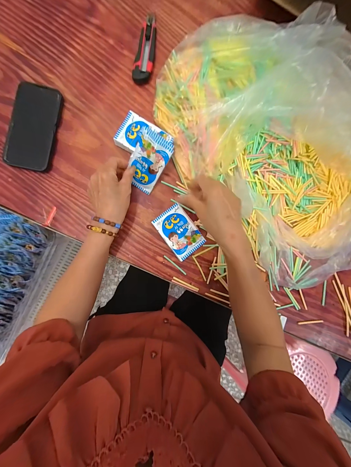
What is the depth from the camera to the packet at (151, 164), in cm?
35.3
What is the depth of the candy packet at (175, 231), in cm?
38.0
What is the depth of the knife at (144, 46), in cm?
38.9
